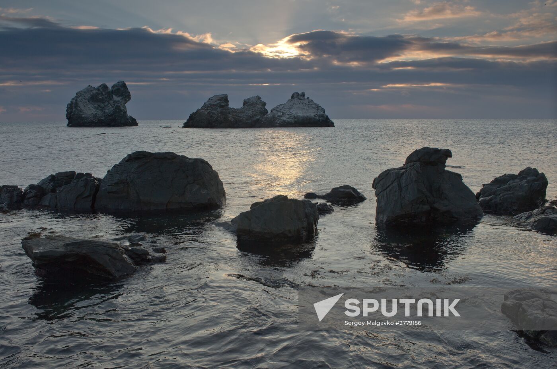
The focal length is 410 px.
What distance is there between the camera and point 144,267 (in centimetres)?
1469

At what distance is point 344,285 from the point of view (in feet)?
42.8

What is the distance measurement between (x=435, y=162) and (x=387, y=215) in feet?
14.8

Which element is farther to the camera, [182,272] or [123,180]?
[123,180]

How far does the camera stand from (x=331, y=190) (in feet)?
94.2

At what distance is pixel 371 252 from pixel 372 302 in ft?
16.7

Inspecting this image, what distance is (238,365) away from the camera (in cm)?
882

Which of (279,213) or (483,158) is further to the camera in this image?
(483,158)

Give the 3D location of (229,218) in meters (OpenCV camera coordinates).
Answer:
(-2.74, 1.88, 22.66)

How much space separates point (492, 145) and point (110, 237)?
7441cm

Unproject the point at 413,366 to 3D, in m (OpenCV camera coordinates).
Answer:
(2.88, 3.89, 8.71)

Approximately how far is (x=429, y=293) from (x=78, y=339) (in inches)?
384

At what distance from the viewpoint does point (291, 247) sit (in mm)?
17391

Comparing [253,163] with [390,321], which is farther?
[253,163]

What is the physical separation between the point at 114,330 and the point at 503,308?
33.9 feet

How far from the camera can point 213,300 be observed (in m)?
12.1

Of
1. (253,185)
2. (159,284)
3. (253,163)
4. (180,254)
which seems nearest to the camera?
(159,284)

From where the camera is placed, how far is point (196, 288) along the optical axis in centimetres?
1290

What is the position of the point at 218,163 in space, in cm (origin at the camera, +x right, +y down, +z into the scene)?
(-752, -263, 5075)

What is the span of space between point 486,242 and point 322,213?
28.6 ft

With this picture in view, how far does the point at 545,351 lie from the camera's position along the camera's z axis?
30.1ft

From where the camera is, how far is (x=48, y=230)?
1977cm

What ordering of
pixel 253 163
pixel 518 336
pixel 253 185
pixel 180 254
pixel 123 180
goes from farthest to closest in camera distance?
pixel 253 163 → pixel 253 185 → pixel 123 180 → pixel 180 254 → pixel 518 336
